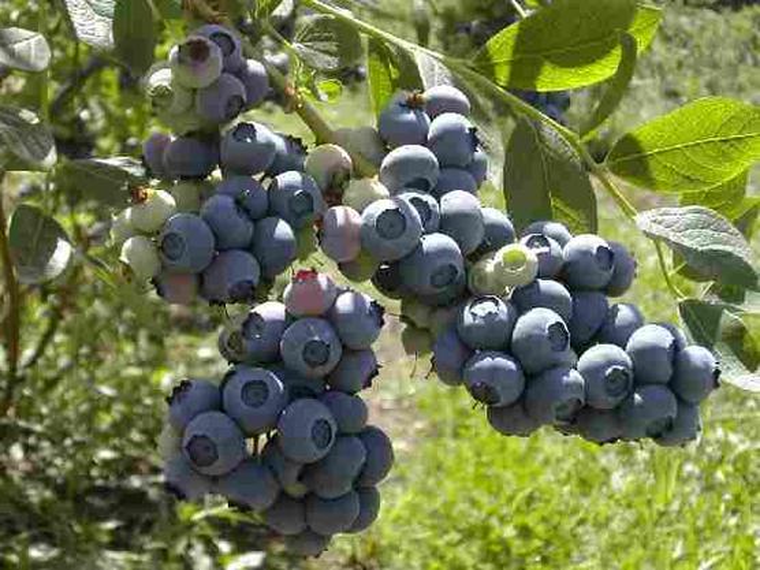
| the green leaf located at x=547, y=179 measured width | 2.5 centimetres |
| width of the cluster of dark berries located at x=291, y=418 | 6.1 centimetres |
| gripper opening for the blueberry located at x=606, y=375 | 1.6 centimetres |
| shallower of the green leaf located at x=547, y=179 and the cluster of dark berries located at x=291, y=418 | the cluster of dark berries |
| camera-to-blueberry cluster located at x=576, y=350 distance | 48.1 centimetres |
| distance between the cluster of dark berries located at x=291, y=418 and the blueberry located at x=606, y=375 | 7.8 centimetres |
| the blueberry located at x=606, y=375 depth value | 46.5 centimetres |
